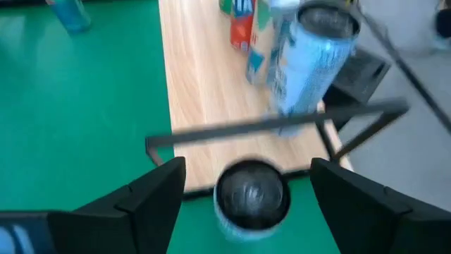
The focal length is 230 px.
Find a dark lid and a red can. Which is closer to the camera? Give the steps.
Dark lid: pixel (252, 190), depth ≈ 16.0 cm
Red can: pixel (243, 13), depth ≈ 31.4 cm
Compare the depths: 16.0 < 31.4
Closer to the camera: dark lid
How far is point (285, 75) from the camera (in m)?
0.223
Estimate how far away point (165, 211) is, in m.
0.082
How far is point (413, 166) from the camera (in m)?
1.257
